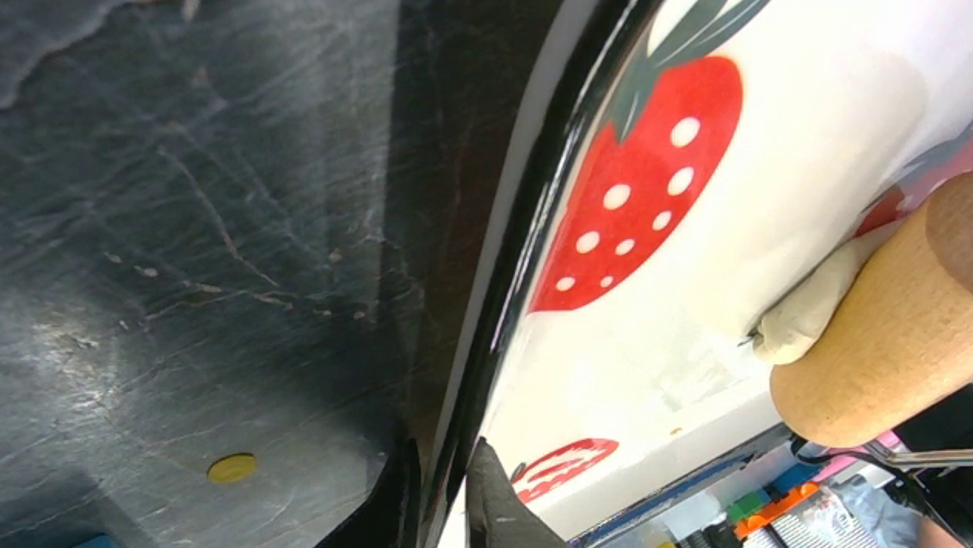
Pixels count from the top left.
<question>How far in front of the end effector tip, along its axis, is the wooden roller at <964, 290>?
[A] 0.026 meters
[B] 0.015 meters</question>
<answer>A</answer>
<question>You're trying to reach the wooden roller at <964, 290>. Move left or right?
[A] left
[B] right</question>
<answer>B</answer>
